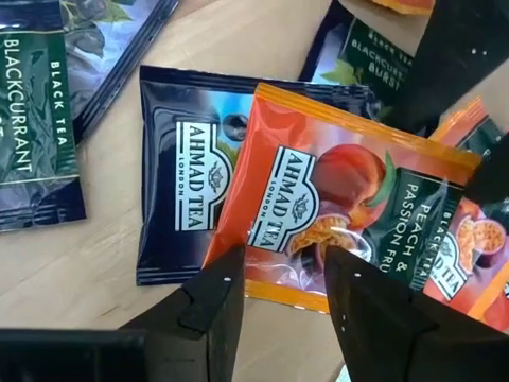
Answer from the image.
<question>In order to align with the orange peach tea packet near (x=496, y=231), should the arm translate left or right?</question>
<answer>right</answer>
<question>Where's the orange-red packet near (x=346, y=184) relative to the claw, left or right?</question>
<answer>right</answer>
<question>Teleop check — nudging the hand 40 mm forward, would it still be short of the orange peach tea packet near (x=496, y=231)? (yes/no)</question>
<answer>no</answer>
